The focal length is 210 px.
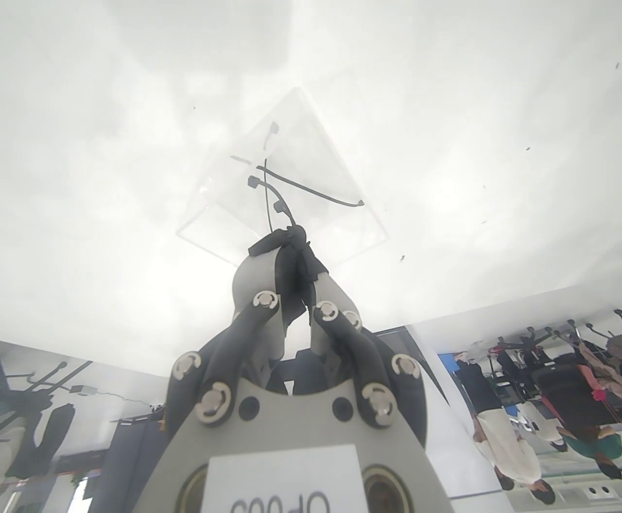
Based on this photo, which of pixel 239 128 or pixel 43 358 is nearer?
pixel 239 128

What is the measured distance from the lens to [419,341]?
1.663 ft

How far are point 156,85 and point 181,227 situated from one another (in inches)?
3.57

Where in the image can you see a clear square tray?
[340, 161]

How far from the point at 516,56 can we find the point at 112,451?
225.41 inches

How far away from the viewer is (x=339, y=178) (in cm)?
15.3

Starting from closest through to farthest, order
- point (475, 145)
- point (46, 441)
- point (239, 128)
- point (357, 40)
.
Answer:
1. point (357, 40)
2. point (239, 128)
3. point (475, 145)
4. point (46, 441)

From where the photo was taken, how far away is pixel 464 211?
0.191 meters

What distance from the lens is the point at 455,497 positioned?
0.301 meters

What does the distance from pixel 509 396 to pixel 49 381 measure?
569.2cm

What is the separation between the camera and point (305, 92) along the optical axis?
114mm

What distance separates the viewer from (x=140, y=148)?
0.410ft

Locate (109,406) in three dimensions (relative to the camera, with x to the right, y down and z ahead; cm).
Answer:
(-264.6, 211.2, 302.2)

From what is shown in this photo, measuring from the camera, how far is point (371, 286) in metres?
0.270

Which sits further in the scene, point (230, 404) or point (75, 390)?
point (75, 390)

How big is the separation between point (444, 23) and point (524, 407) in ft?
16.819

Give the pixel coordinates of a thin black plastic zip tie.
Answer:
[267, 195]

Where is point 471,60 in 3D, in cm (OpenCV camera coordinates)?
(8.9, -10.0, 11.2)

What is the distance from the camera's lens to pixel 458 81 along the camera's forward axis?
0.118 m
